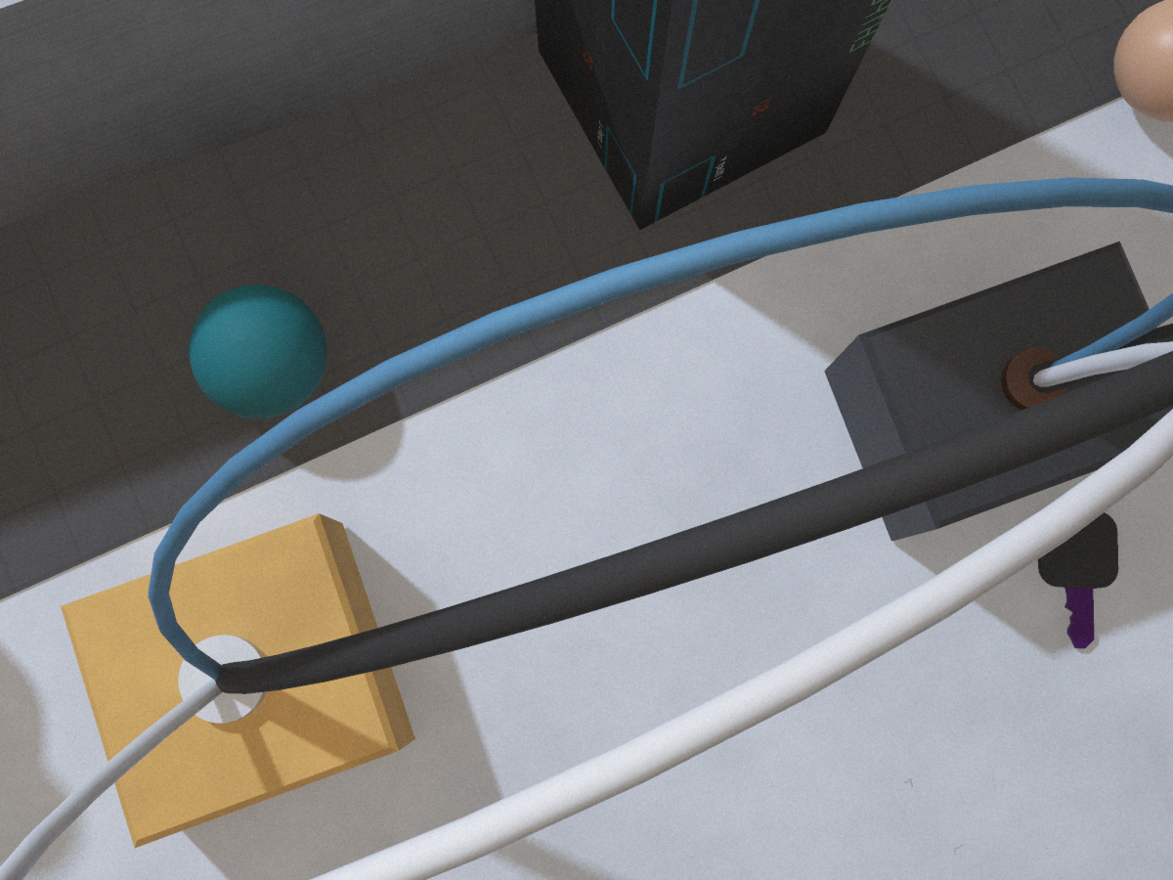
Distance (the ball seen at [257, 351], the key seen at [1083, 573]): 273 millimetres
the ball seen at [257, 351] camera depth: 396 millimetres
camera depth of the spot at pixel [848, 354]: 400 millimetres
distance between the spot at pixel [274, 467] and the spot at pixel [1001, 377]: 232 millimetres
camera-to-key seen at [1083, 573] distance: 427 millimetres
